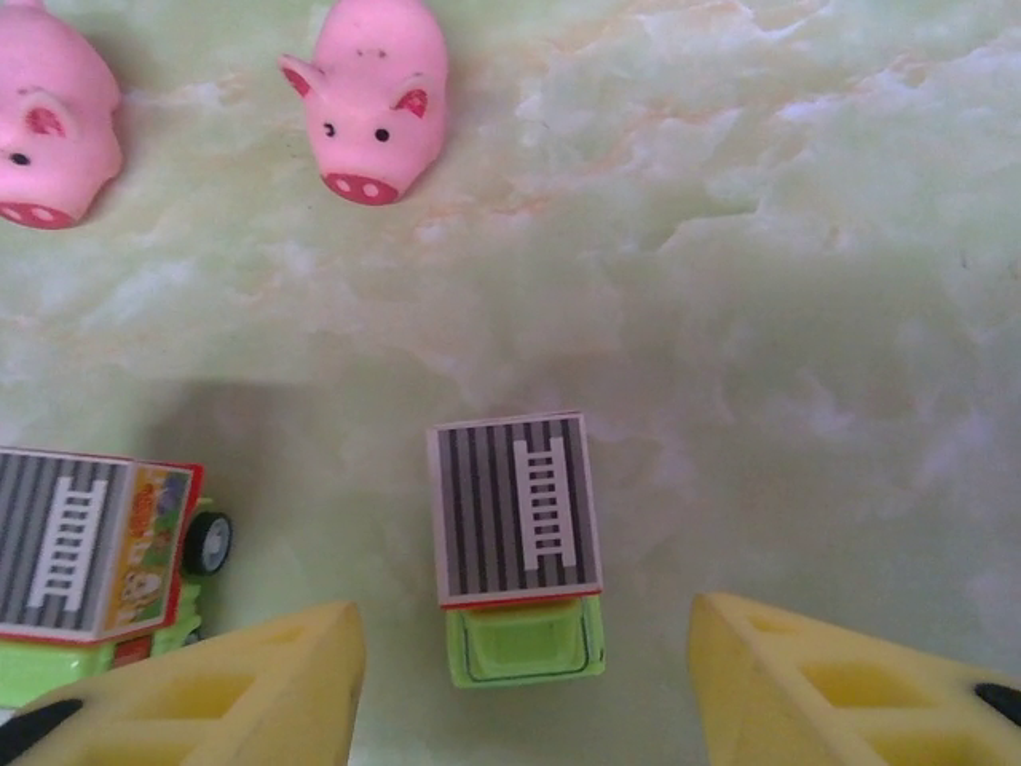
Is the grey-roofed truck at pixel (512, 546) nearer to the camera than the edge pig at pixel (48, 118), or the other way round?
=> the grey-roofed truck
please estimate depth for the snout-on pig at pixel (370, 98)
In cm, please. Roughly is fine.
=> 13 cm
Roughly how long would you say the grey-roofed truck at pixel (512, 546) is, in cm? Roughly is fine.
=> 5 cm
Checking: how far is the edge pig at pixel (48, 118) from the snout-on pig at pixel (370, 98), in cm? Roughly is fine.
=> 7 cm
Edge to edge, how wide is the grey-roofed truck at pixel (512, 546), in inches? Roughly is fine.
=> 1 in
